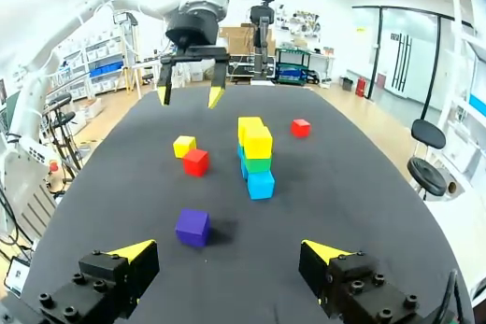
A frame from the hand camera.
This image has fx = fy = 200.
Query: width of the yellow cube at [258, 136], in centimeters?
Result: 3.3 cm, roughly.
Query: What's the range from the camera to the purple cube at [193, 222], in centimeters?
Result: Close to 20.3 cm.
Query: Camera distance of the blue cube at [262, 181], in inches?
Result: Around 10.1 in.
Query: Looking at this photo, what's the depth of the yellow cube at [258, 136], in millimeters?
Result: Maybe 225 mm.
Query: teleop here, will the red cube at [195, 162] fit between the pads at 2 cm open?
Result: No
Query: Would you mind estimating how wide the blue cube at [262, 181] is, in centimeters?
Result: Best guess: 3.6 cm.
